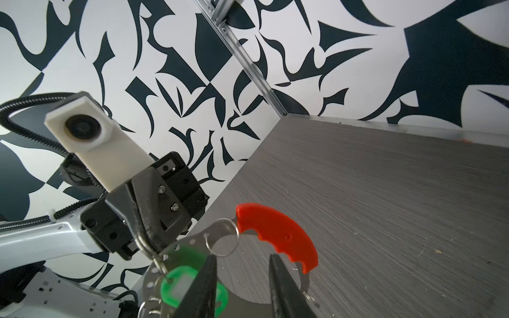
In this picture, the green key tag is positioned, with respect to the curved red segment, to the left.
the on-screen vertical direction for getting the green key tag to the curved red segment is up
